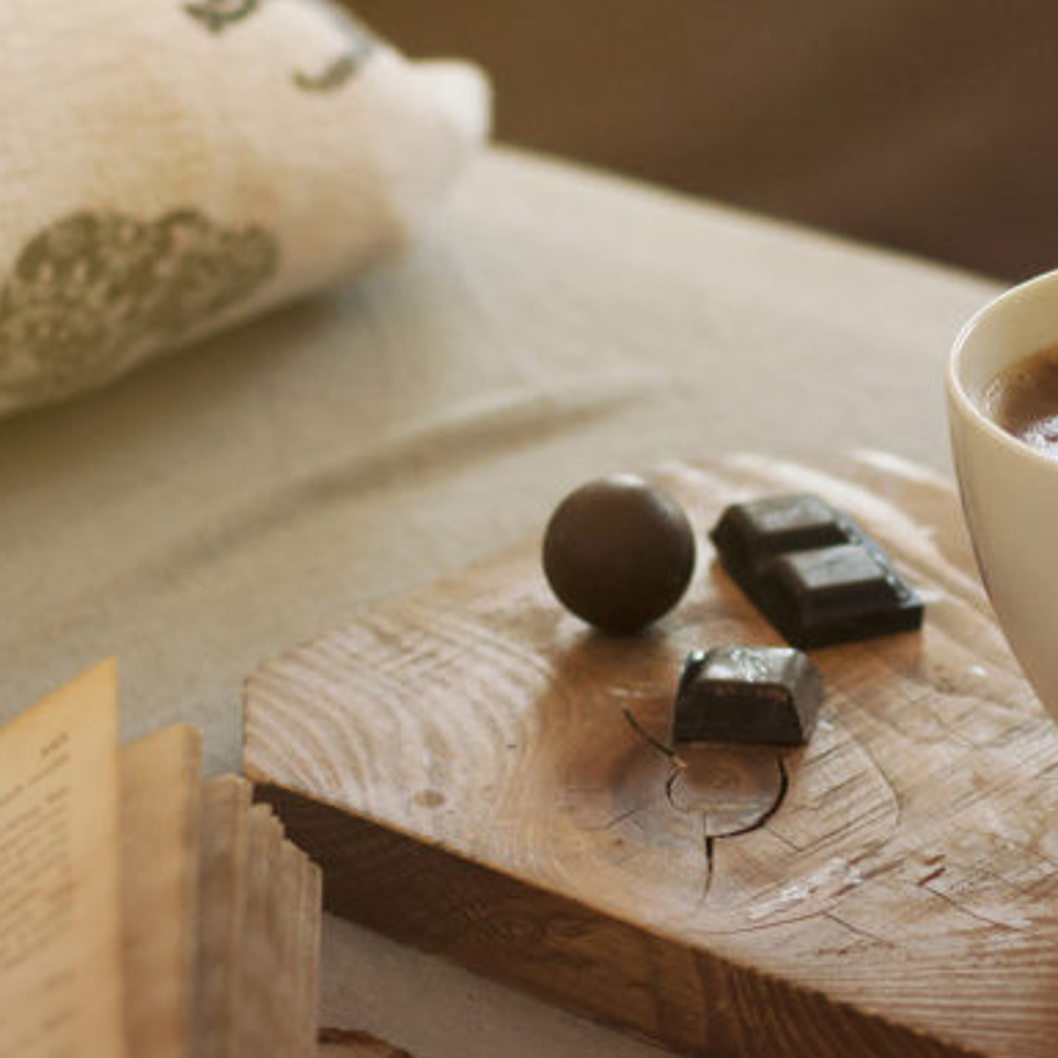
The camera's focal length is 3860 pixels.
Is the chocolate piece near x=814, y=572 small enough across to fit a 0.4 in opening? True or false?
False
